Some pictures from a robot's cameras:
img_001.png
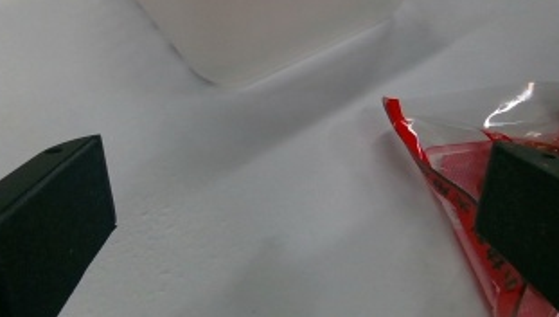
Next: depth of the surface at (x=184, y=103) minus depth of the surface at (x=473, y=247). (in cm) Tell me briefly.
The surface at (x=184, y=103) sits 5 cm further back.
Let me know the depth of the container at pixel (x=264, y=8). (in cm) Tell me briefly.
It's roughly 17 cm from the lens.
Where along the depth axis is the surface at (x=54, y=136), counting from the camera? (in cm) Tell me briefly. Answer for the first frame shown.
18 cm.
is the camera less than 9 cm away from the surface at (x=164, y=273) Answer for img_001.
No
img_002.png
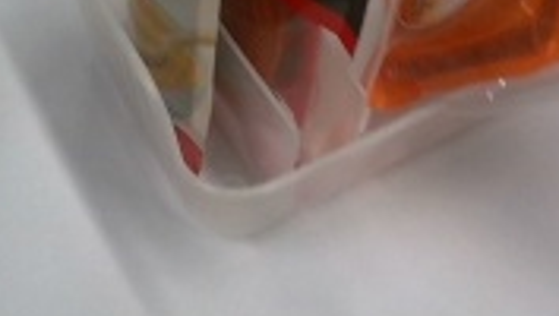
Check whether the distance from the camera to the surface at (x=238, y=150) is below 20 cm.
No
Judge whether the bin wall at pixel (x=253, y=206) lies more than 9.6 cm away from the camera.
Yes
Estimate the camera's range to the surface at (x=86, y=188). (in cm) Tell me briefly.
27 cm.
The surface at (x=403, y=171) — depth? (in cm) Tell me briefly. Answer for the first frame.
The surface at (x=403, y=171) sits about 17 cm away.
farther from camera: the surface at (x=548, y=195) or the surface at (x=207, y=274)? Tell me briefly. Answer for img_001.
The farther one is the surface at (x=207, y=274).
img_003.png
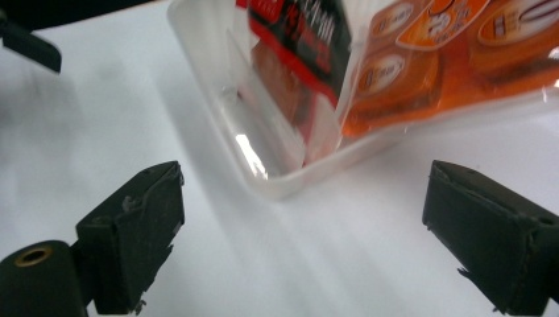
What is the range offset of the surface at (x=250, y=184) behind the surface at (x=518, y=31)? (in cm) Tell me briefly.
Estimated 8 cm.
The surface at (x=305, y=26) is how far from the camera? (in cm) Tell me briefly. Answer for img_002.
About 21 cm.
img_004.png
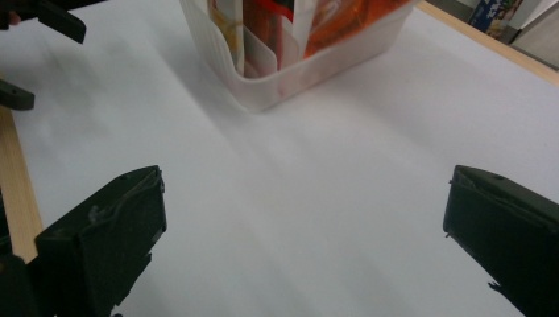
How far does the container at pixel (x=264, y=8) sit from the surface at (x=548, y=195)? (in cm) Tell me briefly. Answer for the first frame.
13 cm
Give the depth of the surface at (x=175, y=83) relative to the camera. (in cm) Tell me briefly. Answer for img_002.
Roughly 23 cm from the viewpoint.
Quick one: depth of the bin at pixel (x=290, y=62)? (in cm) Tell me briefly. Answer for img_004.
26 cm or so.
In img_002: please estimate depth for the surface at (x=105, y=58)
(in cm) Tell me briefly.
31 cm.
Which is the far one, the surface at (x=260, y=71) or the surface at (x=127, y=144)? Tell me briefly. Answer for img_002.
The surface at (x=127, y=144).
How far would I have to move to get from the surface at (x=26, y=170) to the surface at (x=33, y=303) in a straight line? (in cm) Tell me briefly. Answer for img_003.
They're about 25 cm apart.
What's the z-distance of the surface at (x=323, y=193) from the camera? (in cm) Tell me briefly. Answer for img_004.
I'd estimate 25 cm.
